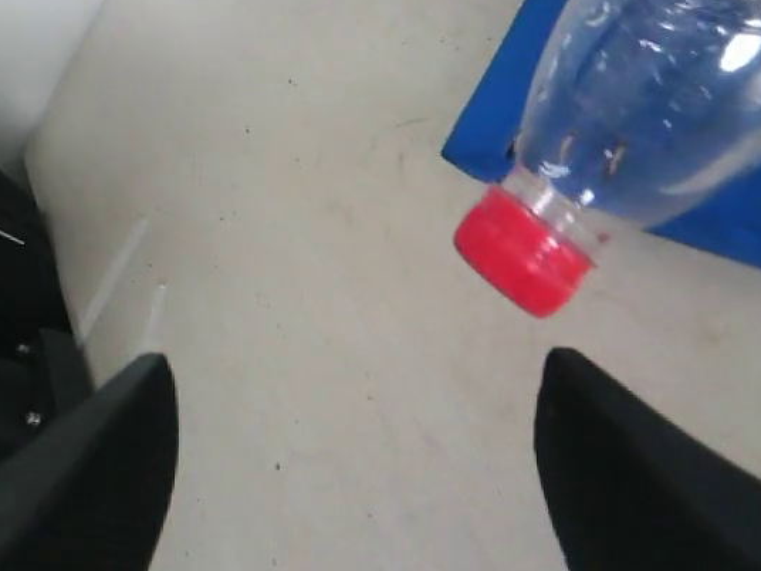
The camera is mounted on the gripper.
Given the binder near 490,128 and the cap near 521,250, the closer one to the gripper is the cap.
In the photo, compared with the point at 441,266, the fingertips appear lower.
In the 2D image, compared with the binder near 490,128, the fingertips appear lower.
